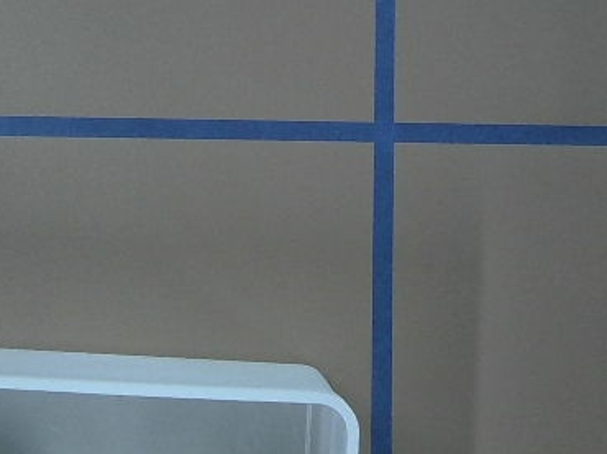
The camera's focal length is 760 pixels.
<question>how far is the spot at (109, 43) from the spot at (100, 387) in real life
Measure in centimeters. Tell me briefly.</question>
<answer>Approximately 17.9 cm.</answer>
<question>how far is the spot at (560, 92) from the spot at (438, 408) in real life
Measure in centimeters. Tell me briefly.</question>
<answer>Approximately 16.7 cm.</answer>
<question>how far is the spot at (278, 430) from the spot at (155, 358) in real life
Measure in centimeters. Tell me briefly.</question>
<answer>Approximately 6.9 cm.</answer>
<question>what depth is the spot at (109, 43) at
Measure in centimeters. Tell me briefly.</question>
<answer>37.7 cm.</answer>
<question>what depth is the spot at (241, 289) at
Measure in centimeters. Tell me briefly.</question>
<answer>Roughly 37.7 cm from the viewpoint.</answer>
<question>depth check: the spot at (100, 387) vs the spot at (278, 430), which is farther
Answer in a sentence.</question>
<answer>The spot at (278, 430) is the farther one.</answer>
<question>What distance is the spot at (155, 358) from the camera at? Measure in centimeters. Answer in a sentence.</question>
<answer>The camera is 37.2 cm from the spot at (155, 358).</answer>
